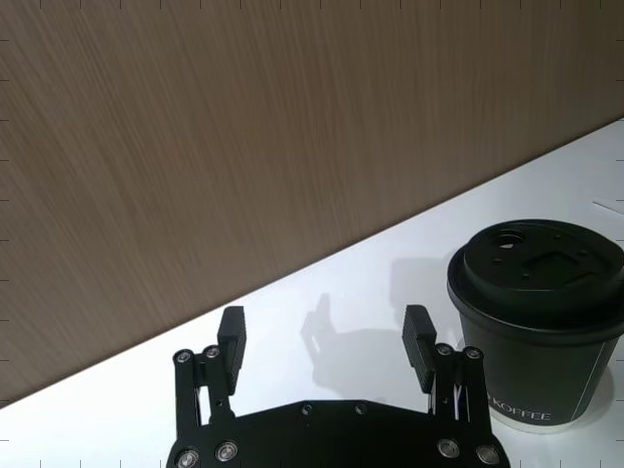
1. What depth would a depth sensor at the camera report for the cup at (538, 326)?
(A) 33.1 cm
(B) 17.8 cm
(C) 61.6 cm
(B)
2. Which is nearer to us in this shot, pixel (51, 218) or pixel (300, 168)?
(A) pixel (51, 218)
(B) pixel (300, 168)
(A)
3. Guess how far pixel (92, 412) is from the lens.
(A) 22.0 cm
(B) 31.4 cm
(B)
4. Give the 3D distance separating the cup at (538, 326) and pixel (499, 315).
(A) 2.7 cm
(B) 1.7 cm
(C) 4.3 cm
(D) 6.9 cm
(B)
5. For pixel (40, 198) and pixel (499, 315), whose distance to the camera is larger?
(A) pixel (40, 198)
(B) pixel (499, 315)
(A)
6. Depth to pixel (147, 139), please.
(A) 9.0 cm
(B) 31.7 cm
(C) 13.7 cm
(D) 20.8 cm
(B)
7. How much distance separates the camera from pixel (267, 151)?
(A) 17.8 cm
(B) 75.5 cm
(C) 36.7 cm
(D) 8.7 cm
(C)
